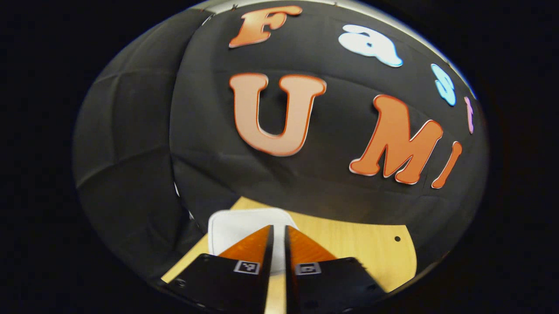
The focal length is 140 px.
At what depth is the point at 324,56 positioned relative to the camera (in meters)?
0.14

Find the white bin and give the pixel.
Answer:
[229, 226]
